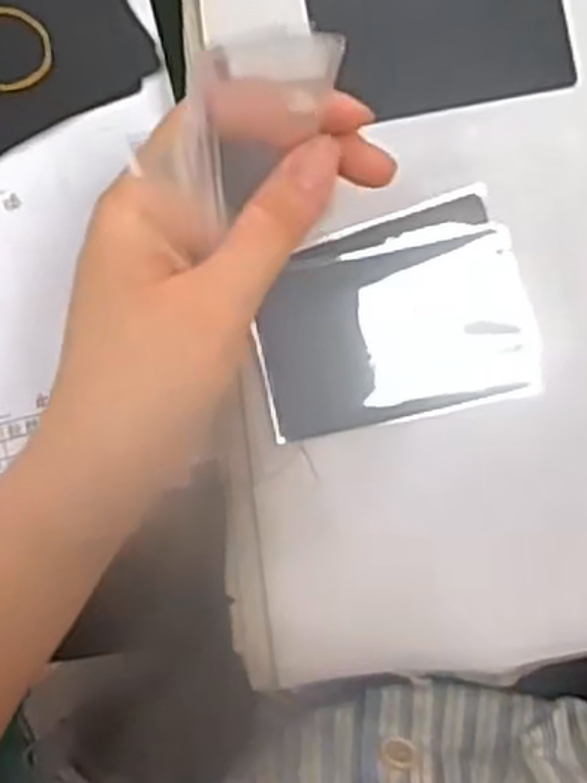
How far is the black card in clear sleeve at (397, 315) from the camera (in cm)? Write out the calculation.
Endpoints: (256, 348), (523, 285)
Actual size ≈ 9.1 cm
Apparent size = √((523 − 256)² + (348 − 285)²) = 274 px
Focal length ≈ 1010 px
Depth = focal length × actual size ÷ apparent size = 1010 × 9.1 ÷ 274 = 33.5 cm
